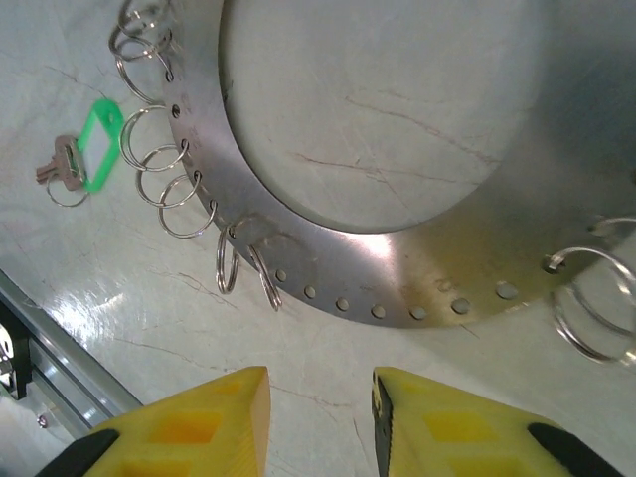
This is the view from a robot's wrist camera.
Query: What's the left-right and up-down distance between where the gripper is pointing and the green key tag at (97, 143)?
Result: Move the gripper 0.094 m left and 0.036 m up.
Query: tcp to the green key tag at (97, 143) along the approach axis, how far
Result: Approximately 0.098 m.
